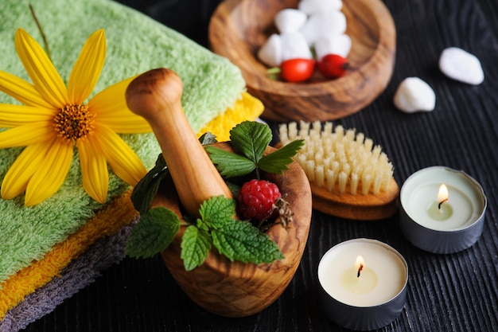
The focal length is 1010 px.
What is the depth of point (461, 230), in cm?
44.0
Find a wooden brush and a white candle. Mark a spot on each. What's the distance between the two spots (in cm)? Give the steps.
Wooden brush: pixel (344, 170), depth ≈ 46.4 cm
White candle: pixel (371, 273), depth ≈ 43.2 cm
Difference in the image plane ≈ 4.5 cm
Depth difference = 46.4 − 43.2 = 3.2 cm
Straight-line distance = √(difference in the image plane² + depth difference²) = √(4.5² + 3.2²) = 5.5 cm
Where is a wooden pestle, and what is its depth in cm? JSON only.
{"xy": [175, 137], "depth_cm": 39.5}
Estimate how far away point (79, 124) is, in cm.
43.8
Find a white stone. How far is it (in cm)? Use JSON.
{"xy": [324, 25], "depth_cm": 55.5}
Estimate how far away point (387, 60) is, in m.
0.525
